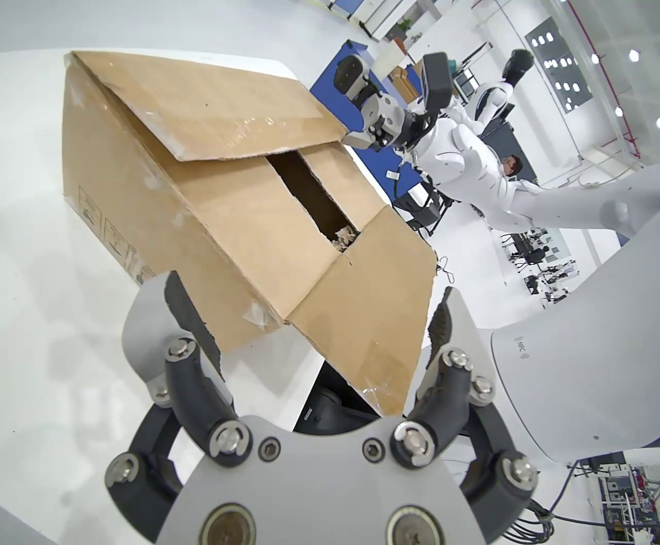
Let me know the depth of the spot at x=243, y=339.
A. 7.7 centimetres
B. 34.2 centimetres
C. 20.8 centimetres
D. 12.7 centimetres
C.
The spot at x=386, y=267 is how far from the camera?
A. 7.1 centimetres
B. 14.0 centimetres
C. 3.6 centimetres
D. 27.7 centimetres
D.
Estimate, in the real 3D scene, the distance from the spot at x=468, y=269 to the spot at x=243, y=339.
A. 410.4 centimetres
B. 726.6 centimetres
A.
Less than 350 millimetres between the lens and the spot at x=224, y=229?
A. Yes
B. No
A.
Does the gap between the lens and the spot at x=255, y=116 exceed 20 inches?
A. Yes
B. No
B.
